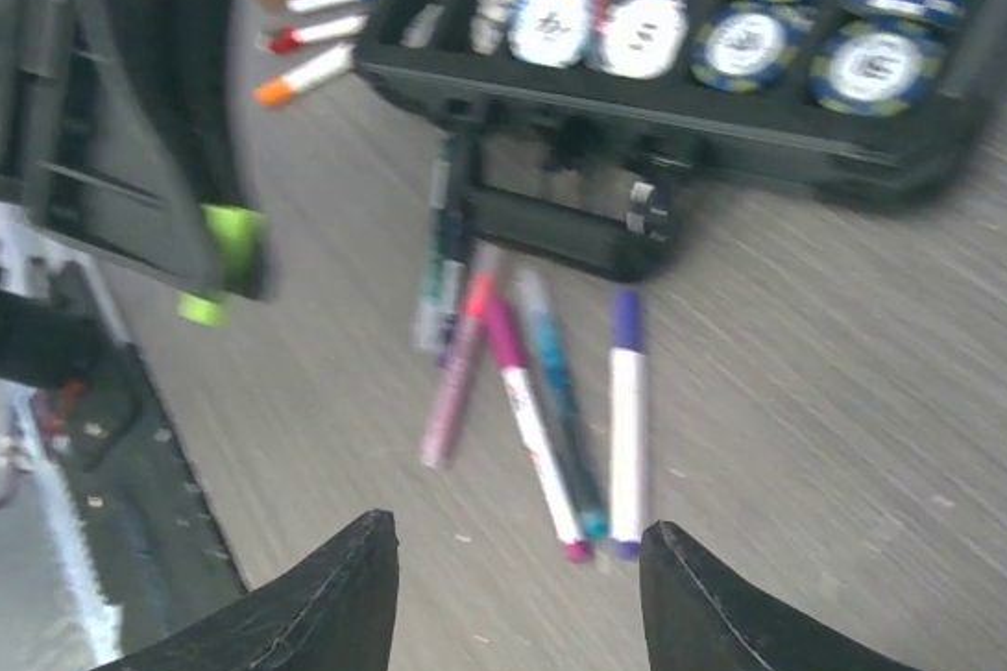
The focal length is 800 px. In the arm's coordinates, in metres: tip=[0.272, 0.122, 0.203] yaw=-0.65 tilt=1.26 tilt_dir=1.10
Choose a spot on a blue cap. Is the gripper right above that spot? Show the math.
Blue cap: pixel (625, 309)
Spot straight below the gripper: (766, 631)
Gap right in the image ~ -0.047 m
Gap up in the image ~ 0.146 m
Image right, in the arm's axes = (cos(yaw), sin(yaw)) = (cos(-0.65), sin(-0.65)) = (0.796, -0.605)
Image up, in the arm's axes = (-sin(yaw), cos(yaw)) = (0.605, 0.796)
Move = gap right * image right + gap up * image up = -0.047 * (0.796, -0.605) + 0.146 * (0.605, 0.796) = (0.051, 0.145) m
Target = tip + move = (0.272, 0.122) + (0.051, 0.145) = (0.323, 0.267) m
Length of the move = sqrt(0.051**2 + 0.145**2) = 0.154 m
Lined up (within 0.02 m)? 0.154 >= 0.02, so no
